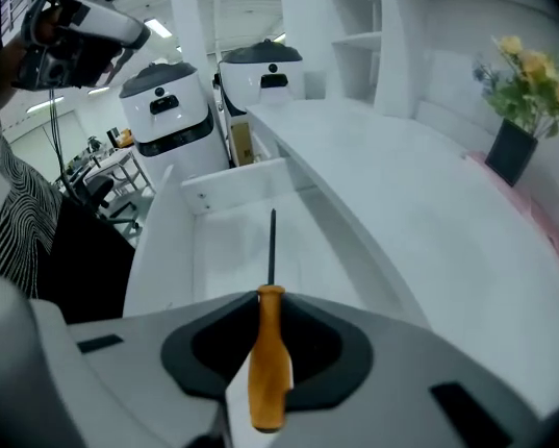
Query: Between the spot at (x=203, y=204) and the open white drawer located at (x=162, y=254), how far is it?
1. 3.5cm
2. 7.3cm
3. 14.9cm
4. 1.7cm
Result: 3
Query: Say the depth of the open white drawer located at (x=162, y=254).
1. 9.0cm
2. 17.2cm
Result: 2
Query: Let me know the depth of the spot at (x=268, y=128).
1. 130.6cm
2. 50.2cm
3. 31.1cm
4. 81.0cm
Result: 3
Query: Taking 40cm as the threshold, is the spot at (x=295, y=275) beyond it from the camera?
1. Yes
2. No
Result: 2
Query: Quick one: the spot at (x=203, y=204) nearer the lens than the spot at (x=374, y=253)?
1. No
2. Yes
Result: 1
